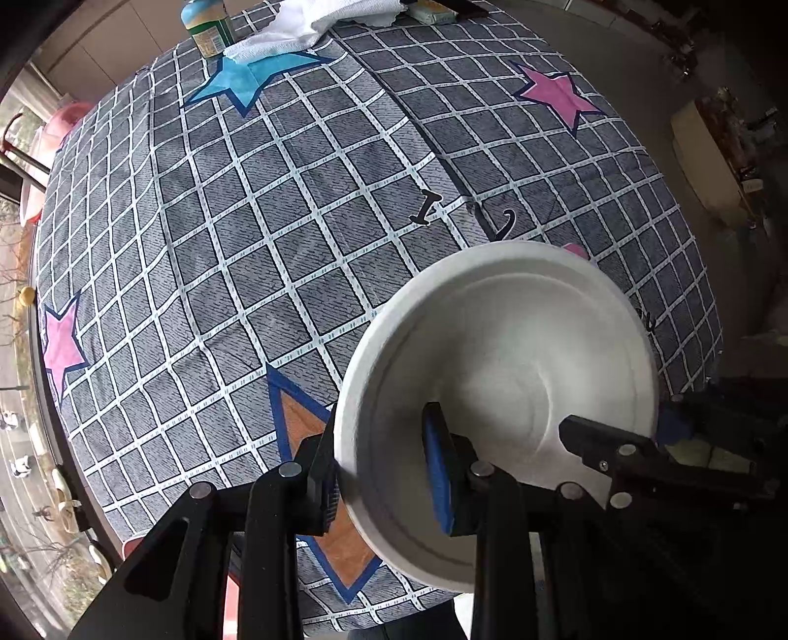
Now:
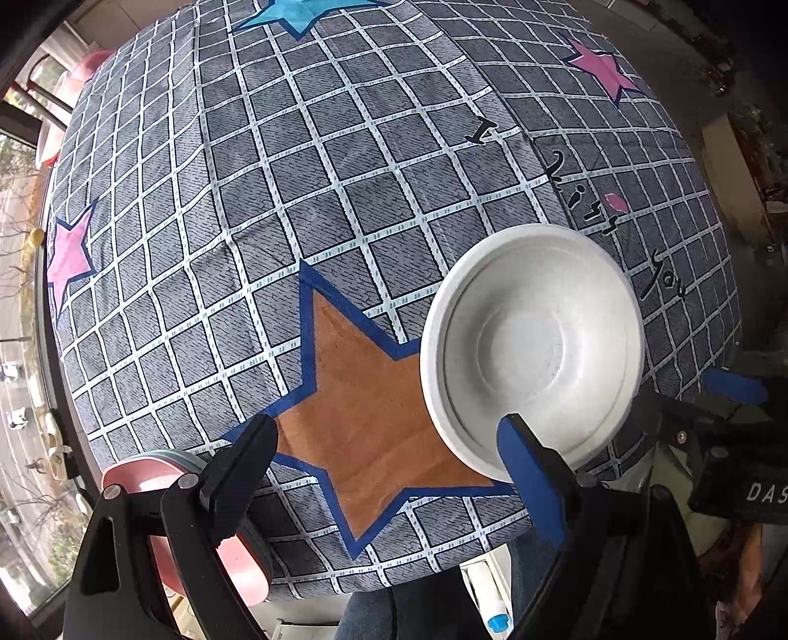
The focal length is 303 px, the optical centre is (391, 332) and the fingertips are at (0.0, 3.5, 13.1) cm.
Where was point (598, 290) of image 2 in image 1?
[560, 351]
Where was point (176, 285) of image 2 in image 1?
[163, 384]
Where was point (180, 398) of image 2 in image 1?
[181, 480]
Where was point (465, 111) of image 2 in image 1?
[409, 185]
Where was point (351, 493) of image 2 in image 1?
[338, 553]
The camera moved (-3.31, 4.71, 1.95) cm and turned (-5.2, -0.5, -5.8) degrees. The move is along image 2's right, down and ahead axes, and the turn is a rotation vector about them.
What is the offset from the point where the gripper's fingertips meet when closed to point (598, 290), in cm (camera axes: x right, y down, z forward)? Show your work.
Same point in image 1: (560, 351)
Lens distortion: too large to triangulate
Depth ≈ 17.9 cm
Right of the camera ≈ 14.9 cm
Down from the camera ≈ -3.0 cm
Offset = (right, down, depth) − fingertips = (14.9, -3.0, 17.9) − (0.0, 3.5, 13.1) = (14.9, -6.5, 4.8) cm
Would the fingertips close on that exact spot? no
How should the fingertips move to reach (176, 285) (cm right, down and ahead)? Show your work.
Same point in image 1: (163, 384)
Lens distortion: too large to triangulate
Depth ≈ 21.2 cm
Right of the camera ≈ -18.8 cm
Down from the camera ≈ -4.2 cm
Offset = (right, down, depth) − fingertips = (-18.8, -4.2, 21.2) − (0.0, 3.5, 13.1) = (-18.8, -7.7, 8.1) cm
Would the fingertips close on that exact spot? no
